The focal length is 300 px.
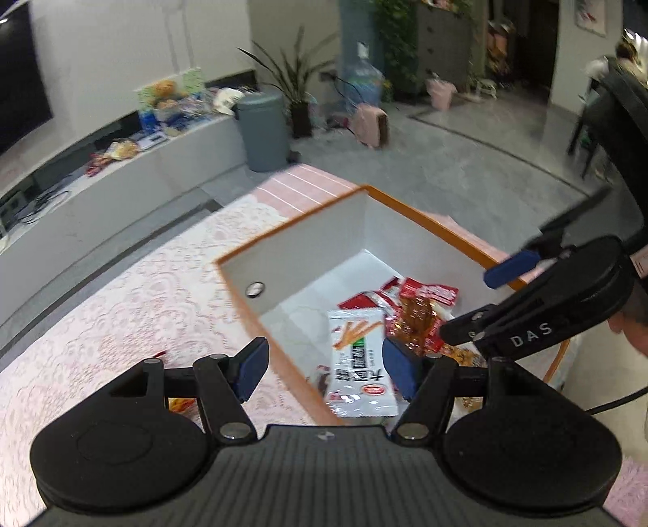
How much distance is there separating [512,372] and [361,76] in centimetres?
229.9

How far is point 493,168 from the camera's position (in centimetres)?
147.3

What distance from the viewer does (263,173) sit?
4.965ft

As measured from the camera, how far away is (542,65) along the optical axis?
2878 millimetres

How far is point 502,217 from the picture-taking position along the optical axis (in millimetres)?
1162

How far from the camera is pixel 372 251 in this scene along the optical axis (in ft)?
1.42

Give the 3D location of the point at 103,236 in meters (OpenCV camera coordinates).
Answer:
(-1.107, -0.172, 1.204)

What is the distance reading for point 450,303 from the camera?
298mm

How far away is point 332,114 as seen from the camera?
6.653 feet

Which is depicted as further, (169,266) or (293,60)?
(293,60)

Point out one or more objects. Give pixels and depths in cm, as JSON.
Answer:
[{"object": "red packets", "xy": [421, 308], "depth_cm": 30.0}, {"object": "grey bin", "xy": [261, 129], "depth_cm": 134.9}, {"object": "low white shelf", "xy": [121, 174], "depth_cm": 113.2}, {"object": "white packet", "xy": [358, 360], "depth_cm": 26.4}]

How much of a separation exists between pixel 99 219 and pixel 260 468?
1569mm

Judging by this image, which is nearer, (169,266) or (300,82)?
(169,266)

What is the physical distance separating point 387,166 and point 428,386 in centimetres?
154.6

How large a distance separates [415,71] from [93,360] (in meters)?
2.68

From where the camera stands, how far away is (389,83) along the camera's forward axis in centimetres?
215.2

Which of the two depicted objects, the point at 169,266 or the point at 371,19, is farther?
the point at 371,19

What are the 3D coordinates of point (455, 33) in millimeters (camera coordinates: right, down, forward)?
(1243, -2278, 2023)
